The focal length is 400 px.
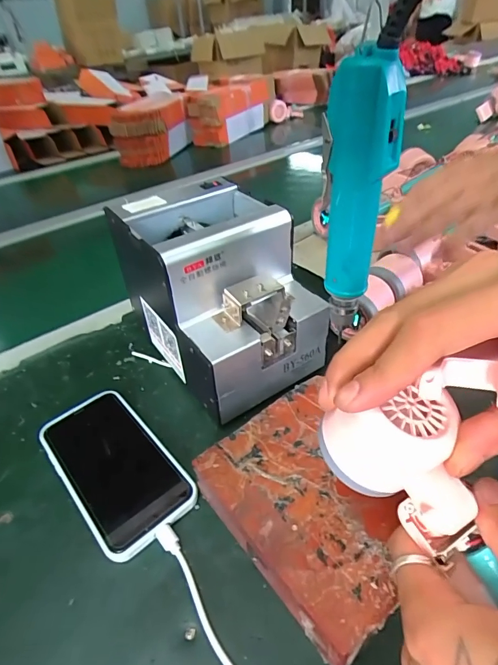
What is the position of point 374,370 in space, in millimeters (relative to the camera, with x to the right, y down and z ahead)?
(57, 17, 182)

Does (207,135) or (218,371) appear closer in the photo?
(218,371)

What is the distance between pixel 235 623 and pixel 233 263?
9.81 inches

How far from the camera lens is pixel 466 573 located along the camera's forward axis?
19.7 centimetres

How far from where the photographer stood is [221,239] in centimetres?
31.7

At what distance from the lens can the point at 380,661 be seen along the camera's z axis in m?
0.222

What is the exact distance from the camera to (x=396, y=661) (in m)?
0.221

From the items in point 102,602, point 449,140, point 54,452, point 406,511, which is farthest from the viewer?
point 449,140

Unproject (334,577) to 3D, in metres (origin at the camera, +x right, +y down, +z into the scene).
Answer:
(0.047, 0.135, 0.221)

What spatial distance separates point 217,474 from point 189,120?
3.167 feet

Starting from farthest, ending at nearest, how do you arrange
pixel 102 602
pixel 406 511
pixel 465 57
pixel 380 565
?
pixel 465 57
pixel 102 602
pixel 380 565
pixel 406 511

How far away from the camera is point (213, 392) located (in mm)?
317

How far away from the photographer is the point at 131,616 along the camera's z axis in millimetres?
246

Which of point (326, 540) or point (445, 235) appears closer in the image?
point (326, 540)

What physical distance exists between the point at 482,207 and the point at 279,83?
1173 millimetres

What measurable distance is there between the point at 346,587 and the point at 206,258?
23.3cm

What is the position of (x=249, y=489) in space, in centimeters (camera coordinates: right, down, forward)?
(0.1, 10.3, 26.3)

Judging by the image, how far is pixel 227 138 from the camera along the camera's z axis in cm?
100.9

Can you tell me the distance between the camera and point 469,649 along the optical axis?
149mm

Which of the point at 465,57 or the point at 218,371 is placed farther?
the point at 465,57

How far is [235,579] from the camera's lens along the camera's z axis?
0.850 ft

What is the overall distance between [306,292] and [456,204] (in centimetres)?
15.0

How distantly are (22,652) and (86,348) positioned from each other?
10.29 inches
